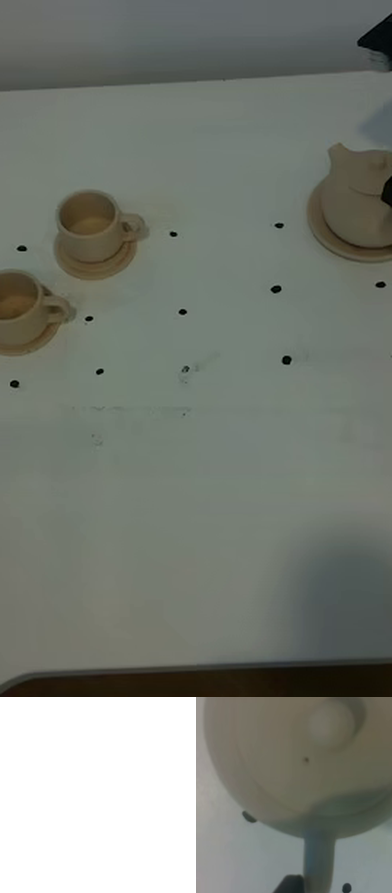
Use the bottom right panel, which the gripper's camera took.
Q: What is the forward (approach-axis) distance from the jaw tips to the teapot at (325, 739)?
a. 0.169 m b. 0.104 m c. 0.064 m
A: c. 0.064 m
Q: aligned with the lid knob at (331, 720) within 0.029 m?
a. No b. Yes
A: a. No
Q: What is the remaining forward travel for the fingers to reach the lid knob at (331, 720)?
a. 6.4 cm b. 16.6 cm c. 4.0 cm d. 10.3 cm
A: a. 6.4 cm
